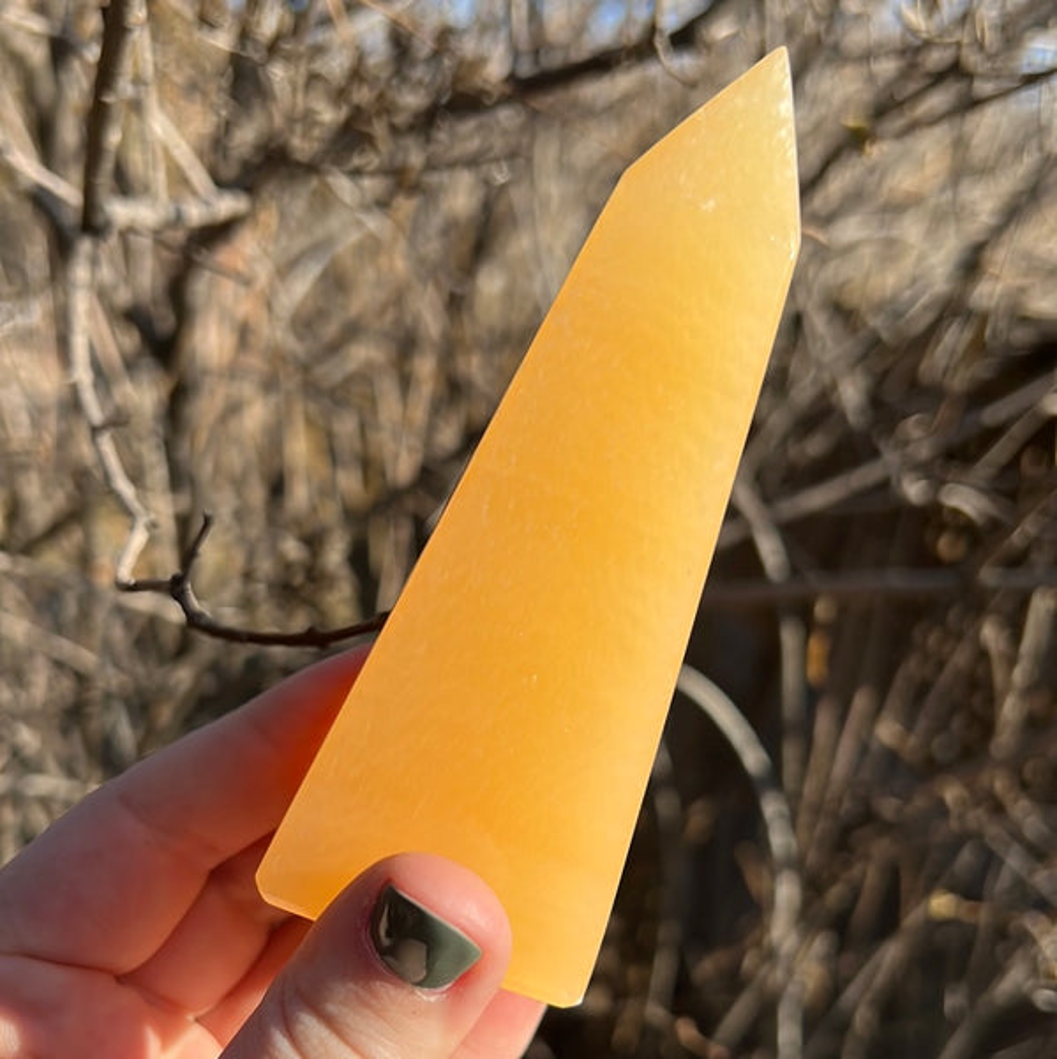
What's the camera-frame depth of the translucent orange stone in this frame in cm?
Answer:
18.9
